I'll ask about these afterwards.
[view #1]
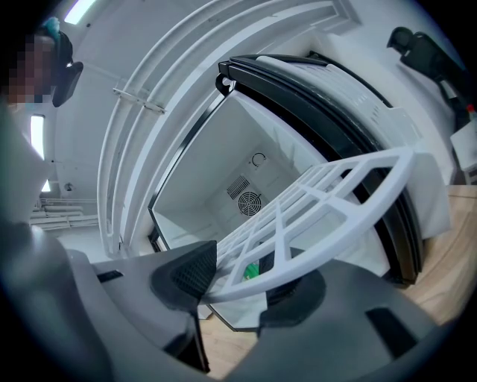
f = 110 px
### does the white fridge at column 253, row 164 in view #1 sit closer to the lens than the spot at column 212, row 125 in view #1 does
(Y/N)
N

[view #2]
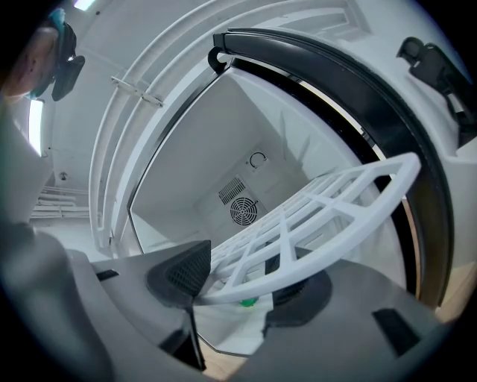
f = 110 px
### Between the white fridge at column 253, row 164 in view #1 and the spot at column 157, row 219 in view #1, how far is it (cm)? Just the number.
34.6

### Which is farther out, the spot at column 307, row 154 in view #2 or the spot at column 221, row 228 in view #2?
spot at column 221, row 228 in view #2

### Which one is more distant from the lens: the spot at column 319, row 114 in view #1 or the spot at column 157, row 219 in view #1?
spot at column 157, row 219 in view #1

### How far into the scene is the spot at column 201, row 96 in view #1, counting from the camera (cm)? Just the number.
78.5

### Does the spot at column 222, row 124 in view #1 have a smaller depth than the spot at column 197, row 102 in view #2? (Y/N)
N

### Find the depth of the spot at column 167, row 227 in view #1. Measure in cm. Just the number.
28.3

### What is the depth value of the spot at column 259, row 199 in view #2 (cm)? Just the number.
30.2

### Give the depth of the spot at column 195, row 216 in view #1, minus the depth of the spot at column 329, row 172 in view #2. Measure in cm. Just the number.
27.3

